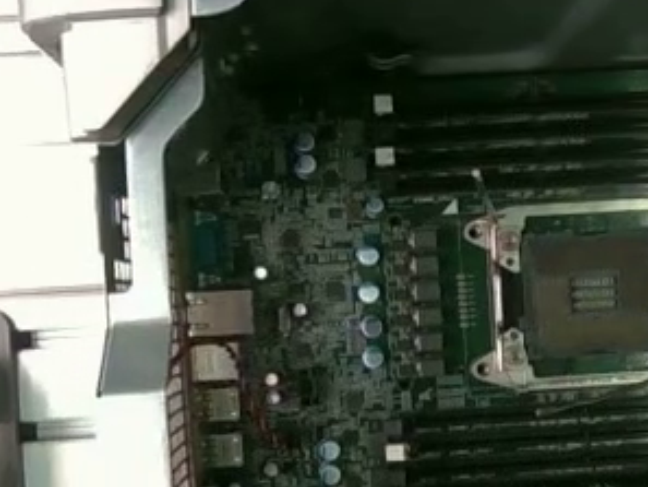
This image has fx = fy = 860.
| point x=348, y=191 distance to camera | 13.9 in |
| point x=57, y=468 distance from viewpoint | 14.5 in |
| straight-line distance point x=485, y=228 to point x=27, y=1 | 8.0 in |
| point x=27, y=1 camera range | 8.3 in |
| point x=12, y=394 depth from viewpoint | 14.5 in |
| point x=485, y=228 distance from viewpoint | 13.8 in |
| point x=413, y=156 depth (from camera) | 13.8 in |
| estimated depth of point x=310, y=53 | 12.6 in |
